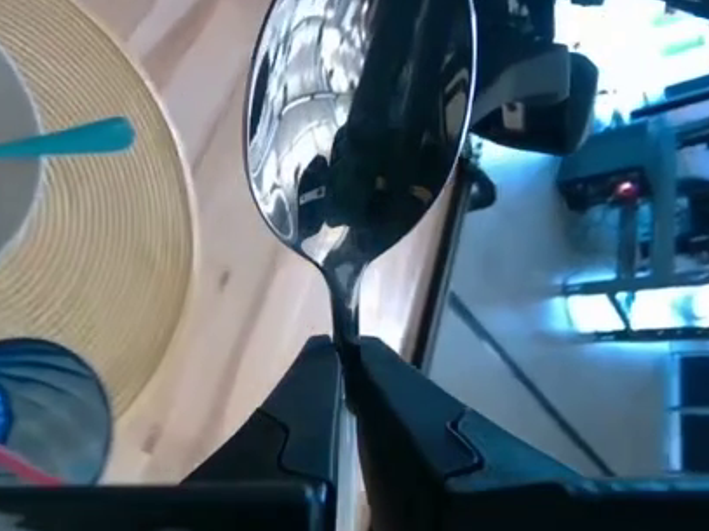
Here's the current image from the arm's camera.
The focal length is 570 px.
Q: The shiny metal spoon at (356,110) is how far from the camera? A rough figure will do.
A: about 10 centimetres
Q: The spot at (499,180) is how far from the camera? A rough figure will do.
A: about 296 centimetres
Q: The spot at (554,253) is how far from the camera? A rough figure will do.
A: about 341 centimetres
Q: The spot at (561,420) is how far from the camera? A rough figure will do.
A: about 318 centimetres
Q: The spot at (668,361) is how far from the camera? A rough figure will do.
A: about 457 centimetres
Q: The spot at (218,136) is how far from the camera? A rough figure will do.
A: about 49 centimetres
